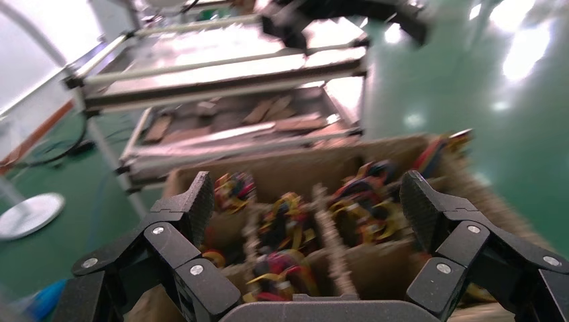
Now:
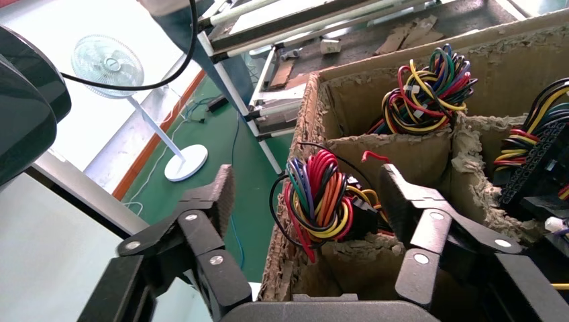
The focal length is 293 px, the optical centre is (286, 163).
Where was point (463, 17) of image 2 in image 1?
[308, 101]
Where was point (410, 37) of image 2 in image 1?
[271, 111]
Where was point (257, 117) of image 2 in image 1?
[128, 171]
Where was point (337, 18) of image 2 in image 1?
[208, 96]
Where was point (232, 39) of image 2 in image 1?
[107, 99]
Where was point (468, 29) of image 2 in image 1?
[311, 110]
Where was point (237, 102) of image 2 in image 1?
[107, 156]
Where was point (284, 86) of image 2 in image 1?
[159, 142]
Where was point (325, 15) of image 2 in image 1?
[200, 91]
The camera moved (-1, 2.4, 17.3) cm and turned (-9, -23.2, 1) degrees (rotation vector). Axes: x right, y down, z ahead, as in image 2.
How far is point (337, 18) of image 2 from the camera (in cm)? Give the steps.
Match in image 1: (208, 96)
Lens distortion: small
With the camera's turn undone = (208, 96) rotated by (9, 23.2, -1) degrees = (327, 48)
Parallax in y = 48 - 18 = 30 px
Pixels from centre = 48 - 163 = -115 px
Depth = (focal length * move down - pixels from centre * move ahead) / parallax = (293 * 2.4 - (-115) * 17.3) / 30 = (703.2 - (-1989.5)) / 30 = 2692.7 / 30 = 89.8 cm
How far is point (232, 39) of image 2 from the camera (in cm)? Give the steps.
Match in image 1: (107, 99)
Lens distortion: small
With the camera's turn undone = (107, 99) rotated by (9, 23.2, -1) degrees = (238, 63)
Parallax in y = 63 - 39 = 24 px
Pixels from centre = 63 - 163 = -100 px
Depth = (focal length * move down - pixels from centre * move ahead) / parallax = (293 * 2.4 - (-100) * 17.3) / 24 = (703.2 - (-1730)) / 24 = 2433.2 / 24 = 101.4 cm
